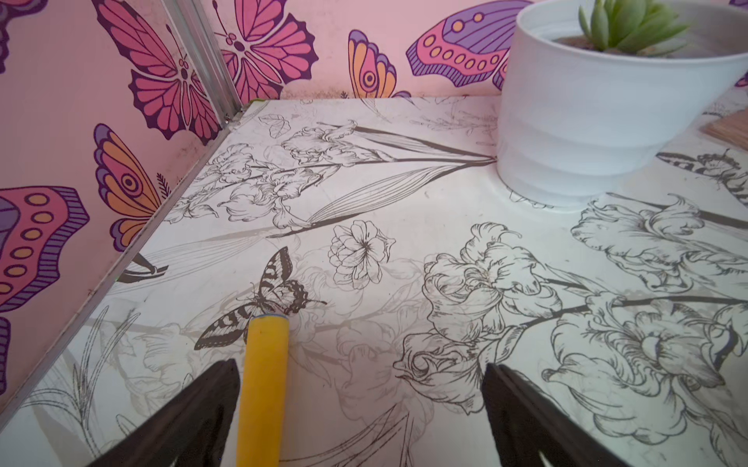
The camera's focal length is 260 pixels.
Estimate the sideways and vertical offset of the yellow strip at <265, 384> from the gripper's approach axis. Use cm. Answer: left 5.5 cm; down 4.9 cm
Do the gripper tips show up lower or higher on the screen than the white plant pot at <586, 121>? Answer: lower
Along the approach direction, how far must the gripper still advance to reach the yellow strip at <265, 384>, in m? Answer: 0.031 m
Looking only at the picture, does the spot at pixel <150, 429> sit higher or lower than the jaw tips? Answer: lower
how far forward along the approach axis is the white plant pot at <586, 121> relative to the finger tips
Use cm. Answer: 11.2 cm
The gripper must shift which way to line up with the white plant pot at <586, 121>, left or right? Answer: right
